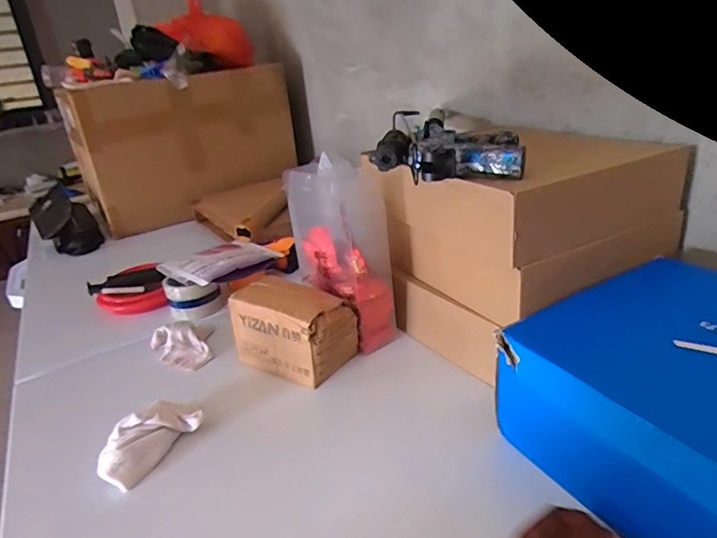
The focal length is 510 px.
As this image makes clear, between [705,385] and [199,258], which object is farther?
[199,258]

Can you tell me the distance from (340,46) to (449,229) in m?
0.897

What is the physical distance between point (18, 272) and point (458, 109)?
43.44 inches

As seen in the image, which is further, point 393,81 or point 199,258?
point 393,81

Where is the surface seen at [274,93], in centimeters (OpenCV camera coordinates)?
(-24.1, -50.4, 146.7)

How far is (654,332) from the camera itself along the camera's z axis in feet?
1.463

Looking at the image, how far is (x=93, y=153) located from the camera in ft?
4.337

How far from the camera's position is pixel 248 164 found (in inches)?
59.26

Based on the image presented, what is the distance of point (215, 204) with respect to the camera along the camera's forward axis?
4.160ft

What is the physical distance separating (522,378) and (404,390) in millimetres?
190

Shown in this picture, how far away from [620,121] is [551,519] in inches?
20.13

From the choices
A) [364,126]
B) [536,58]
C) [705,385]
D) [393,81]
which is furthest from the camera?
[364,126]

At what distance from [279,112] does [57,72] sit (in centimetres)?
60.9

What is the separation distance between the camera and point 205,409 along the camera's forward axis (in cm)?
63.3

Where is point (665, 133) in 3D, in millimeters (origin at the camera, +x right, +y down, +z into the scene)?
(382, -169, 635)

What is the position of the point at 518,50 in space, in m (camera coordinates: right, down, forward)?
(0.247, -0.337, 0.789)

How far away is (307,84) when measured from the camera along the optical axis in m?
1.459

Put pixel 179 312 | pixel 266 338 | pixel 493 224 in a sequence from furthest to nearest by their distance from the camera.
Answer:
1. pixel 179 312
2. pixel 266 338
3. pixel 493 224

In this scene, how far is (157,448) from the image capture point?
1.808 ft

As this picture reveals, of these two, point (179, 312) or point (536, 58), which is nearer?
point (536, 58)

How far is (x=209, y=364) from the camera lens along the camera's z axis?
725 millimetres

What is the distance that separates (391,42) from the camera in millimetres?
1079

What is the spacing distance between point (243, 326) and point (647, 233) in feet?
1.715
